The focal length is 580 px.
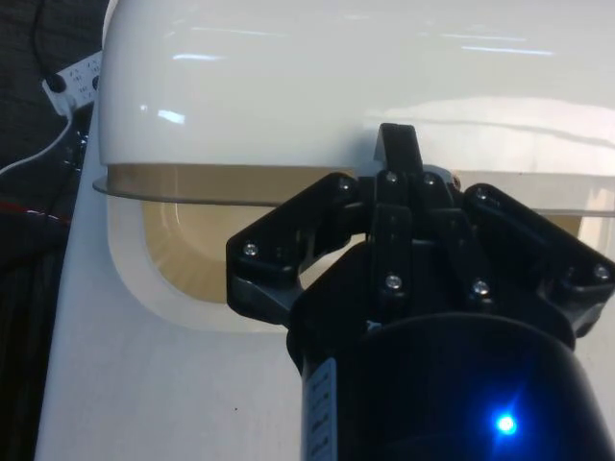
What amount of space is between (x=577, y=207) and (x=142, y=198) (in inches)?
8.12

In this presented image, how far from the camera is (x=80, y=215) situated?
0.54 m

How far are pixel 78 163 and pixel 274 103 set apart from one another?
3.761 ft

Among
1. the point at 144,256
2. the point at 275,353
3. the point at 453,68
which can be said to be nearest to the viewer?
the point at 453,68

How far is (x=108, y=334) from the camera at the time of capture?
0.55 meters

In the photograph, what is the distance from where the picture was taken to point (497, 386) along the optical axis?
11.0 centimetres

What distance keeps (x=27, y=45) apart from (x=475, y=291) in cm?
137.2

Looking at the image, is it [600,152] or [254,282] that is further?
[600,152]

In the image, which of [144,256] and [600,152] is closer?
[600,152]

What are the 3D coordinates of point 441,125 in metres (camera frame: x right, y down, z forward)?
(0.061, -0.053, 0.270)

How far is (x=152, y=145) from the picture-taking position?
0.870ft

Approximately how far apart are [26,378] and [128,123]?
1.23 m

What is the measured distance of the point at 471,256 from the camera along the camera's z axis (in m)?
0.14

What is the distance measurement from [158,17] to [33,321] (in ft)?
3.94

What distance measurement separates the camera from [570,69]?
0.27m

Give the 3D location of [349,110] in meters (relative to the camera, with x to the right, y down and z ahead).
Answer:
(0.019, -0.062, 0.278)

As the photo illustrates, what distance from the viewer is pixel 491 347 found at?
117 mm

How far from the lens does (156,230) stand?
44.0 cm

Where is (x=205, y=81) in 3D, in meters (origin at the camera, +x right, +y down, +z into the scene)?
(-0.046, -0.071, 0.260)

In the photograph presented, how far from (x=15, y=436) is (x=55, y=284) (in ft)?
1.20

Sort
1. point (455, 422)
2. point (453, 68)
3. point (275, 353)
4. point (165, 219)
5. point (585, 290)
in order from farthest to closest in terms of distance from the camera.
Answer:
point (275, 353), point (165, 219), point (453, 68), point (585, 290), point (455, 422)

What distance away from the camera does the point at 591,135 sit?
0.28 metres

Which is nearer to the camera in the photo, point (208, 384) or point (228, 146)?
point (228, 146)
